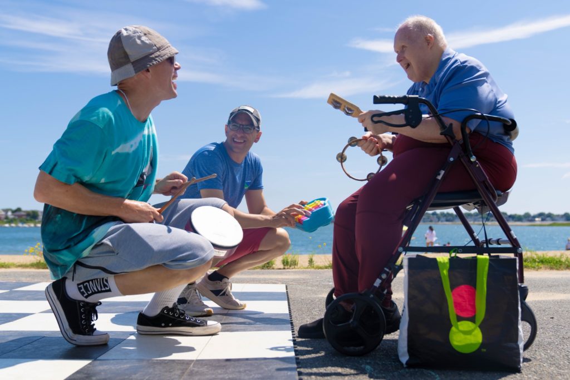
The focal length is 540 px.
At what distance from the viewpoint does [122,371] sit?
2.22m

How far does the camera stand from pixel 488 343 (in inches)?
90.6

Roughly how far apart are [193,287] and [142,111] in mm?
1499

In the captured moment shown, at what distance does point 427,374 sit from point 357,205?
922mm

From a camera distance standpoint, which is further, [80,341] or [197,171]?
[197,171]

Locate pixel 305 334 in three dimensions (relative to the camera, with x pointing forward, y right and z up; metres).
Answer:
(3.02, 0.12, -0.81)

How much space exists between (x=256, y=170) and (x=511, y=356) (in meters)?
2.71

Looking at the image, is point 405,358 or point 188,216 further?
point 188,216

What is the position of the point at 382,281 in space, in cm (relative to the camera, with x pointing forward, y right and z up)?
(251, 45, -43)

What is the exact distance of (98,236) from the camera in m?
2.52

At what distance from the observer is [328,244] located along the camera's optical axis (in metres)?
49.4

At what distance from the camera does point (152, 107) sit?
2.83 metres

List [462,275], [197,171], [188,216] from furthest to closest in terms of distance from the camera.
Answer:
1. [197,171]
2. [188,216]
3. [462,275]

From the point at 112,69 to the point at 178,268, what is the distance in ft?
3.47

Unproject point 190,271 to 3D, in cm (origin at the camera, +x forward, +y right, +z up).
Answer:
(267, -47, -40)

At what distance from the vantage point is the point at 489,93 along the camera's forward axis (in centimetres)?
262

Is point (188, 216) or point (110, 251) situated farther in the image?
point (188, 216)

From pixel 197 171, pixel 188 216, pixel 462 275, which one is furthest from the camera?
pixel 197 171

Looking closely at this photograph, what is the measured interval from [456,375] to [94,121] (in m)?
1.93

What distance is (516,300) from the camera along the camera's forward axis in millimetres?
2324

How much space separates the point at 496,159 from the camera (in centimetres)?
261

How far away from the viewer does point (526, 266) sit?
911 centimetres

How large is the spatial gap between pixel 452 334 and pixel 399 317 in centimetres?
60
